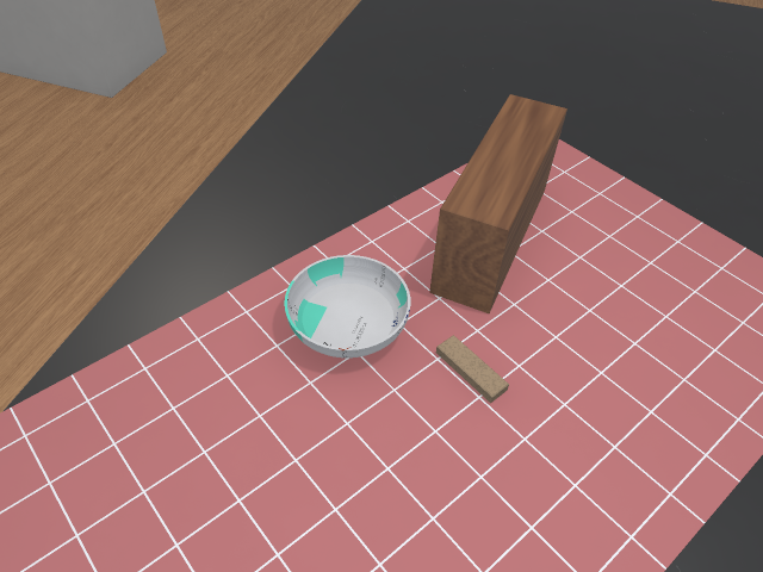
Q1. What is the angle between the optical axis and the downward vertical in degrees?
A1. Approx. 42 degrees

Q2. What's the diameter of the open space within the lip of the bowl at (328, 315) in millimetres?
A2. Approx. 90 mm

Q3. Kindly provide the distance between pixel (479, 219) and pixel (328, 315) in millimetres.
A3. Approx. 138 mm

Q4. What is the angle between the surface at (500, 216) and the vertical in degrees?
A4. Approx. 90 degrees

